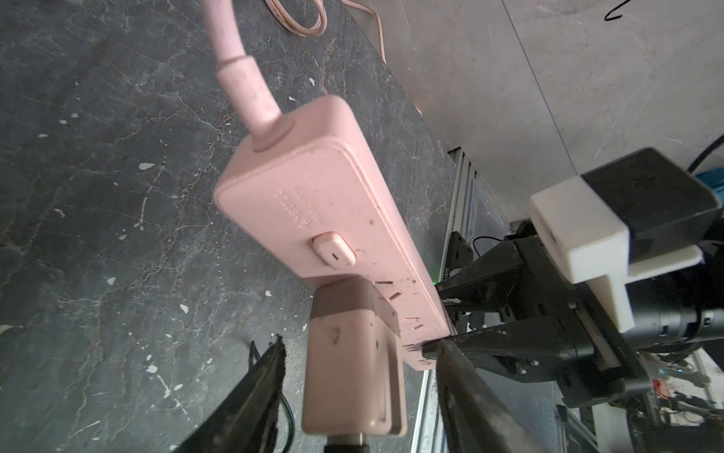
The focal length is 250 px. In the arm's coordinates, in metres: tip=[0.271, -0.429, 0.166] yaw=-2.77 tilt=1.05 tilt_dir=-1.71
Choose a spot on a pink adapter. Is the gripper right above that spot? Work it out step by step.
Pink adapter: pixel (353, 372)
Going straight down, the gripper lands at: (360, 359)
Error right in the picture ≈ -0.016 m
Error up in the picture ≈ -0.001 m
Picture right, in the arm's axes = (cos(yaw), sin(yaw)) = (cos(-2.77), sin(-2.77)) = (-0.932, -0.363)
Picture up, in the arm's axes = (-sin(yaw), cos(yaw)) = (0.363, -0.932)
Move = error right × picture right + error up × picture up = -0.016 × (-0.932, -0.363) + (-0.001) × (0.363, -0.932) = (0.015, 0.007) m
New position = tip + move = (0.271, -0.429) + (0.015, 0.007) = (0.286, -0.422) m
Distance to move = √(0.015² + 0.007²) = 0.017 m
Lined up (within 0.02 m)? 0.017 < 0.02, so yes
